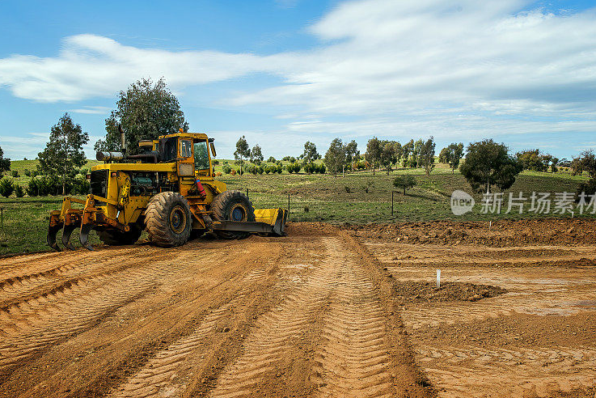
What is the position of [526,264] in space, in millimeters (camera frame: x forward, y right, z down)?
(12098, 6383, 1847)

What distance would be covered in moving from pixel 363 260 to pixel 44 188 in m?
37.3

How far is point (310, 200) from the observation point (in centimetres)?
4108

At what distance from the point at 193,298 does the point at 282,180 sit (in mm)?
56720

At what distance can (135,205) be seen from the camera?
13.3 meters

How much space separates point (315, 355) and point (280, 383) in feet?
2.92

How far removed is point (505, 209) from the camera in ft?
113

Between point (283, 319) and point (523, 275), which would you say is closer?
point (283, 319)

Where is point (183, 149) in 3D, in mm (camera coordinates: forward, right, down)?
(14676, -3830, -1656)

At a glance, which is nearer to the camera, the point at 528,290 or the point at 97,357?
the point at 97,357

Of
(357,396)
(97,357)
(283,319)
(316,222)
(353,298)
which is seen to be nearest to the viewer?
(357,396)

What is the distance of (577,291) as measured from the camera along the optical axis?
358 inches

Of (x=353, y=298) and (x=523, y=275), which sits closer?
(x=353, y=298)

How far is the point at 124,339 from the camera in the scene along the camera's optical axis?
614 cm

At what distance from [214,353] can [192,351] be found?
32cm

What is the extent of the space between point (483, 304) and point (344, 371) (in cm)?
410

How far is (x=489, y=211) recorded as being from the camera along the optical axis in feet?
106

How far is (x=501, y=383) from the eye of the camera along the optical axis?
4897mm

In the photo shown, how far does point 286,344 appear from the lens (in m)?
6.03

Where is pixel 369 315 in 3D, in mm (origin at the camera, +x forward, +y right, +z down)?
(7396, 1224, 1975)

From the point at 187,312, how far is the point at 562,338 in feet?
19.1

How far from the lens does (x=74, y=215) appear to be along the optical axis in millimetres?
12371

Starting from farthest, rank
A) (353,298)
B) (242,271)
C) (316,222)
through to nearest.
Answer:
(316,222), (242,271), (353,298)
